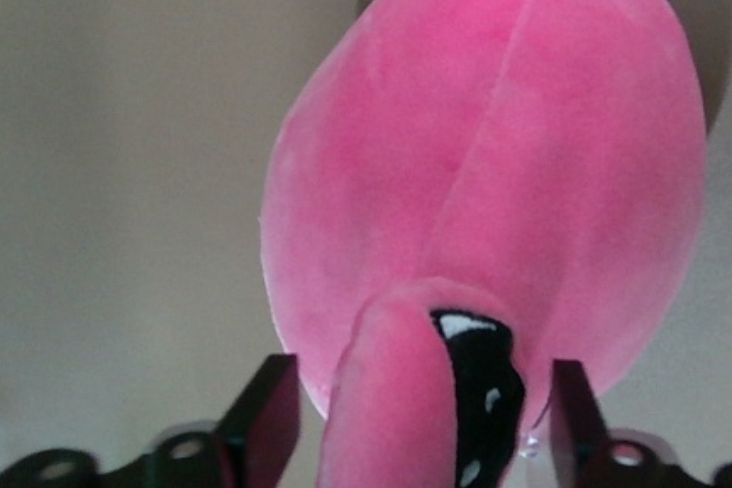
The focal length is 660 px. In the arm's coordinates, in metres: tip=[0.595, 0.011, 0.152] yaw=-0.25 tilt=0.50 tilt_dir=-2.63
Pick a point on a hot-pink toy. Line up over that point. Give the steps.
Hot-pink toy: at (483, 194)
Going straight down, the gripper lands at: (548, 203)
Gap right in the picture ≈ 0.013 m (measured parallel to the ground, though from here the point appears left of the landing spot)
Gap up in the picture ≈ 0.060 m
Picture right, in the arm's axes = (cos(yaw), sin(yaw)) = (cos(-0.25), sin(-0.25)) = (0.969, -0.247)
Picture up, in the arm's axes = (-sin(yaw), cos(yaw)) = (0.247, 0.969)
Move = gap right × picture right + gap up × picture up = 0.013 × (0.969, -0.247) + 0.060 × (0.247, 0.969) = (0.027, 0.055) m
Target = tip + move = (0.595, 0.011) + (0.027, 0.055) = (0.622, 0.066) m
Distance to move = √(0.027² + 0.055²) = 0.061 m
Already lined up (within 0.02 m)? 0.061 ≥ 0.02, so no
